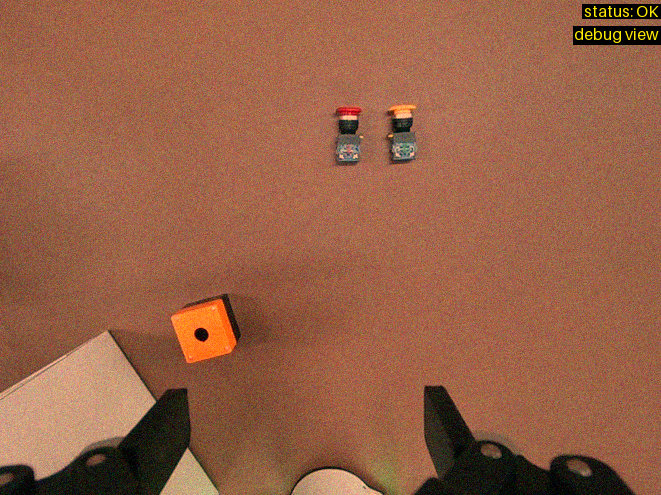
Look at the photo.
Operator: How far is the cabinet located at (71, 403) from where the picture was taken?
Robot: 51 cm.
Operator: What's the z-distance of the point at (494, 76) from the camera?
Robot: 58 cm.
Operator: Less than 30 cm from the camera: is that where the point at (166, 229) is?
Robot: No.
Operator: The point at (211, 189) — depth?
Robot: 62 cm.
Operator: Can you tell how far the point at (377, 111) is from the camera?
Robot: 59 cm.
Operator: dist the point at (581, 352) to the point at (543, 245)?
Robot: 20 cm.
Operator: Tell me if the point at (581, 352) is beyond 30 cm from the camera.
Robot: Yes.
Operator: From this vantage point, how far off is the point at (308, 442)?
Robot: 69 cm.
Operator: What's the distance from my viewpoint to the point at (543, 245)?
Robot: 63 cm.
